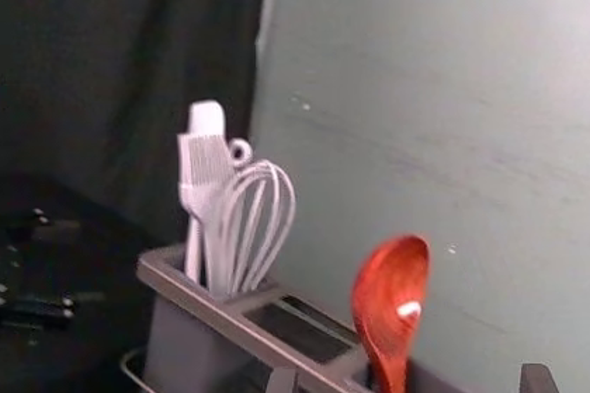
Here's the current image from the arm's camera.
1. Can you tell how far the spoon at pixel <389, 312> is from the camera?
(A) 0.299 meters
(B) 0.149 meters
(A)
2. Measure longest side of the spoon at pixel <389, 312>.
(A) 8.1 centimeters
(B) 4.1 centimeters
(A)
